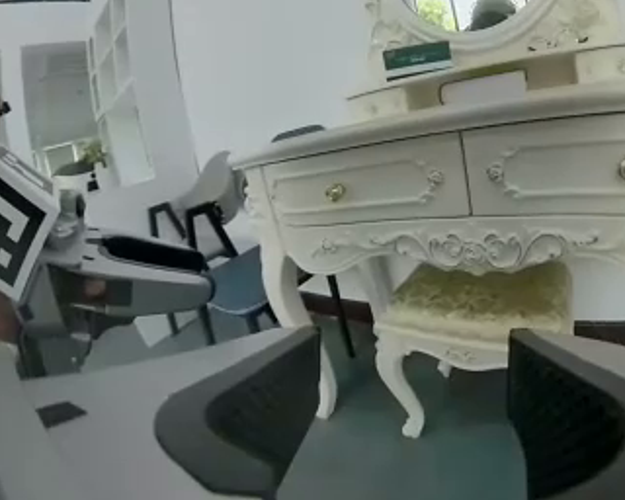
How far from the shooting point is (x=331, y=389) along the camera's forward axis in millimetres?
772

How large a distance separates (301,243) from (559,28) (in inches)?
26.67

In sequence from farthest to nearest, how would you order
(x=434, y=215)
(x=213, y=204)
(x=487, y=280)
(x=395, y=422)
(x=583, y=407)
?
(x=213, y=204), (x=395, y=422), (x=487, y=280), (x=434, y=215), (x=583, y=407)

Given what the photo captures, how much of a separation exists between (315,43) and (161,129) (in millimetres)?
832

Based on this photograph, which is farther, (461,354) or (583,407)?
(461,354)

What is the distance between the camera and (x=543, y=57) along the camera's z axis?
330 mm

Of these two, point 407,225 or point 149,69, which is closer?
point 407,225

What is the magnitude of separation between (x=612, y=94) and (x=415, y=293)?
1.476 ft

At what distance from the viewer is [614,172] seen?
189 millimetres

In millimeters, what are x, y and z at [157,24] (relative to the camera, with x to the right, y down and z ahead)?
(-772, -927, 1093)

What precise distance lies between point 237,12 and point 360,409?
4.297 ft

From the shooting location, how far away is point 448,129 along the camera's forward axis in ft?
1.006

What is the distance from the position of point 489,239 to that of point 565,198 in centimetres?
11.2

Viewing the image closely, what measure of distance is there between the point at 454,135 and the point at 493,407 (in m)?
0.654

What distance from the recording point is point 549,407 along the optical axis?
0.231ft

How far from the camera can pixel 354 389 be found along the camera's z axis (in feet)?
2.754

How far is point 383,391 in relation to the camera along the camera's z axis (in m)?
0.795

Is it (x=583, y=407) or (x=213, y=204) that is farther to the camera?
(x=213, y=204)

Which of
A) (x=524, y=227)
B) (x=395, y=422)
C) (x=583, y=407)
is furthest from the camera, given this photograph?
(x=395, y=422)

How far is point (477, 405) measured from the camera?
24.69 inches

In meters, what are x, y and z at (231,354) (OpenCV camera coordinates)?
(-0.026, 0.033, 0.098)

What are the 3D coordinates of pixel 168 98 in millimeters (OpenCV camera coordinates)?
(-671, -620, 1217)

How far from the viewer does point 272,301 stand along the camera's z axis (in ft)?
2.216
